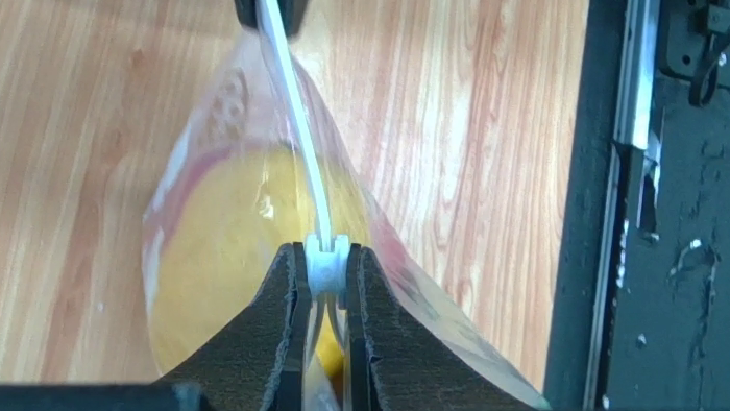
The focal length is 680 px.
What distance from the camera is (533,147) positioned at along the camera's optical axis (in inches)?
16.31

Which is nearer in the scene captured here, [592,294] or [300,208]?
[300,208]

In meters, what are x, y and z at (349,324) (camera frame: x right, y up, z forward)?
(-0.002, -0.018, 0.102)

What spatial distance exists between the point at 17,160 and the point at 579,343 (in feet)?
1.098

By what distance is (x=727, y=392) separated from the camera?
425 millimetres

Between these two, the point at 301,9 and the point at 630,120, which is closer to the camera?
the point at 301,9

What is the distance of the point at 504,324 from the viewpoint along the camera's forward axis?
398mm

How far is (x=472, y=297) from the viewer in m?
0.395

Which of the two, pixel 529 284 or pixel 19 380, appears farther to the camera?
pixel 529 284

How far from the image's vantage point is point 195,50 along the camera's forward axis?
0.367 metres

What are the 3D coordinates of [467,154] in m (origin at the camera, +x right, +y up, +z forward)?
(0.060, 0.030, 0.403)

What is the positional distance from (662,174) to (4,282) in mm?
385

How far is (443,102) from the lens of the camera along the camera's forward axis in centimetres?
40.2

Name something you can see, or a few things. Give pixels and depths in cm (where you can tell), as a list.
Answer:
- white zipper (290, 105)
- black rail (691, 191): 43.4 cm

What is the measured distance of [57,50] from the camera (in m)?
0.348

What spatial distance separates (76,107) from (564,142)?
0.284 metres

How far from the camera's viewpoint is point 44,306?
336 millimetres

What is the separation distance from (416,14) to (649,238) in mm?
198
